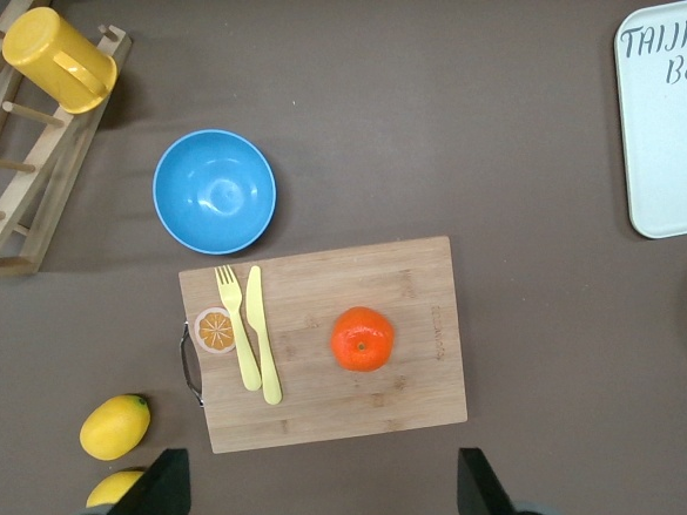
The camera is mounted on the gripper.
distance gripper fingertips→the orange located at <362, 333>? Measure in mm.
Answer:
334 mm
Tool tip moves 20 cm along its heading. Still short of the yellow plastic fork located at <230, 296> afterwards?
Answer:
Yes
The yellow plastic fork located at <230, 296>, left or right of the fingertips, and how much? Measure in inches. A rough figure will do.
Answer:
Left 5 in
